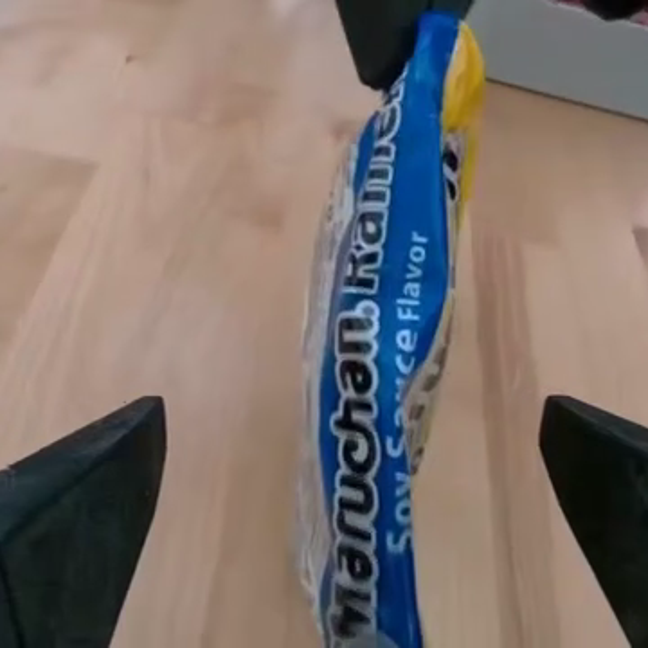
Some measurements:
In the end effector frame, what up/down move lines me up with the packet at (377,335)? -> 2.1 cm up
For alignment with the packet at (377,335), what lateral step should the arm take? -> 0.2 cm to the right
